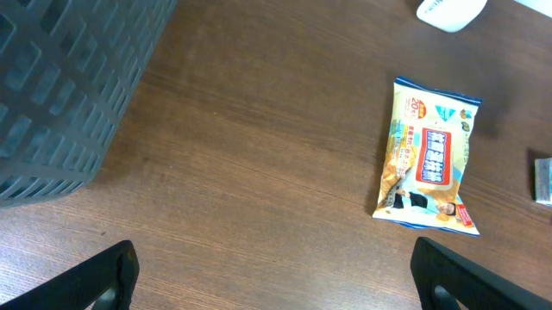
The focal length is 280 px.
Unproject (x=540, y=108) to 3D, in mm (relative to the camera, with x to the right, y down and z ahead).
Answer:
(482, -85, 507)

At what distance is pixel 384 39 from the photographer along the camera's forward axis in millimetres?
465

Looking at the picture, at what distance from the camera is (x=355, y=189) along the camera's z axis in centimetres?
40.1

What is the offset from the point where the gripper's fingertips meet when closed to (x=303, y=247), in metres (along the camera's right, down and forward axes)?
(0.037, 0.088, 0.275)

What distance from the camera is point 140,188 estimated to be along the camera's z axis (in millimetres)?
343

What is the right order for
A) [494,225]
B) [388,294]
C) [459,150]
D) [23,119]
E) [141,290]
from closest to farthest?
[23,119] < [141,290] < [388,294] < [459,150] < [494,225]

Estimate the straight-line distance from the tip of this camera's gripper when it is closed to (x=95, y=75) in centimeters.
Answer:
21.5

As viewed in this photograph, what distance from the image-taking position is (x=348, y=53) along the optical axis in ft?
1.459

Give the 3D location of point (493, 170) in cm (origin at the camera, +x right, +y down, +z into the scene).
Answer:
(36.0, 2.4, 45.8)

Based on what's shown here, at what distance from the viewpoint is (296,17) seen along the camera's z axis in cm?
43.8

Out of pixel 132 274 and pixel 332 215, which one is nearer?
pixel 132 274

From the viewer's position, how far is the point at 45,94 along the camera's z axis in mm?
174

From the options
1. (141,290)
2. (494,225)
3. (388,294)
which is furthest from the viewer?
(494,225)

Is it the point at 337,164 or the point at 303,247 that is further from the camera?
the point at 337,164

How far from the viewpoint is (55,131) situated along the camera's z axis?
19.8 centimetres

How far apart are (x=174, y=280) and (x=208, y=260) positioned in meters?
0.044

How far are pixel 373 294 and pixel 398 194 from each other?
0.141 m

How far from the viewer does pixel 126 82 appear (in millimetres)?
294

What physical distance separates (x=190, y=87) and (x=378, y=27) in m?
0.324

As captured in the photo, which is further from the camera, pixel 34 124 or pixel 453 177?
pixel 453 177

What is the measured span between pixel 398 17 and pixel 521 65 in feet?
0.854

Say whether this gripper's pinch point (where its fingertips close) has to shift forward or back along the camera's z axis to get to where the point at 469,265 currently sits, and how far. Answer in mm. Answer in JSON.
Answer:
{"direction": "back", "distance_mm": 21}

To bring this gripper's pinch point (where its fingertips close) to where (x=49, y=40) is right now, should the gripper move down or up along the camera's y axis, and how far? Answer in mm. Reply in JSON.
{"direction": "up", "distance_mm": 100}

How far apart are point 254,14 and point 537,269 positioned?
596 mm

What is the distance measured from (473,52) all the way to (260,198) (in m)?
0.467

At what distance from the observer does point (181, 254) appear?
0.339m

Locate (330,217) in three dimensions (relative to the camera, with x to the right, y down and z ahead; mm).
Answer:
(75, 85, 386)
